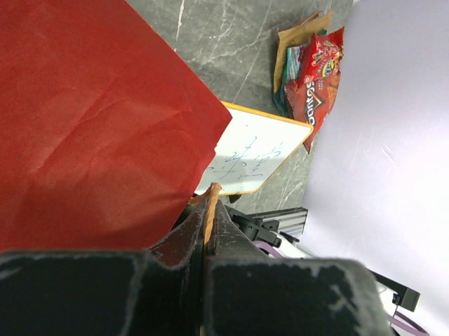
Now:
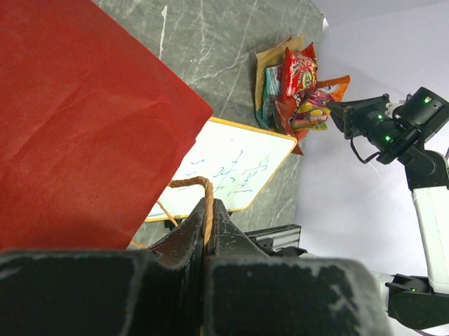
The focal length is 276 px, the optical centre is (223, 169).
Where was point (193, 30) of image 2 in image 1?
[215, 3]
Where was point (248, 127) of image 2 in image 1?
[264, 113]
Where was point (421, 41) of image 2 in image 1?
out of view
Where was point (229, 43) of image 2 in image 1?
[251, 18]
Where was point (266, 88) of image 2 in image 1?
[286, 69]
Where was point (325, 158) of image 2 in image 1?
[340, 144]
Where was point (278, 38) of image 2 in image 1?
[303, 13]
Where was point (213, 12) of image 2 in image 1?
out of view
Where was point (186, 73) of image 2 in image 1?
[205, 50]
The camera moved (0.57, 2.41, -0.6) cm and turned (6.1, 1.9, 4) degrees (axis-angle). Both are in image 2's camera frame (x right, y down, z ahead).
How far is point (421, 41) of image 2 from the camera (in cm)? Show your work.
In image 1: out of view, so can't triangulate
Estimated depth ≈ 76.2 cm
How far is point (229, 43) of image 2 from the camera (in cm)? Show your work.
In image 1: (251, 18)
Lens distortion: small
Corrected for the turn = (251, 18) rotated by (-6.1, -1.9, -4) degrees = (232, 53)
Parallax in y = 53 − 43 = 10 px
Pixels from centre = 53 − 169 = -116 px
Depth = (focal length × move down − pixels from centre × move ahead) / parallax = (276 × 2.41 − (-116) × (-0.6)) / 10 = (665.16 − 69.6) / 10 = 595.56 / 10 = 59.6 cm
